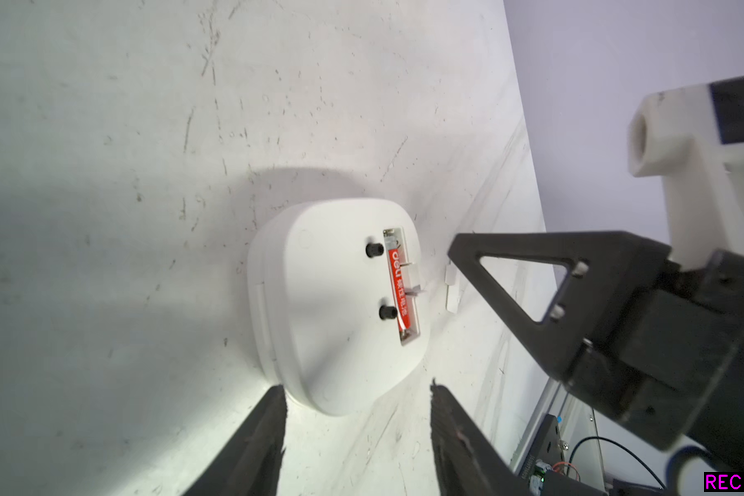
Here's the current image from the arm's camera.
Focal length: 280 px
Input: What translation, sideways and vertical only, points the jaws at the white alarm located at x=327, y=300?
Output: Left by 1.4 centimeters; up by 1.6 centimeters.
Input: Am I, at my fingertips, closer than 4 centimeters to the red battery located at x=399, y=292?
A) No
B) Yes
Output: A) No
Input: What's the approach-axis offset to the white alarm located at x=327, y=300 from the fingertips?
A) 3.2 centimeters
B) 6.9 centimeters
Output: A) 3.2 centimeters
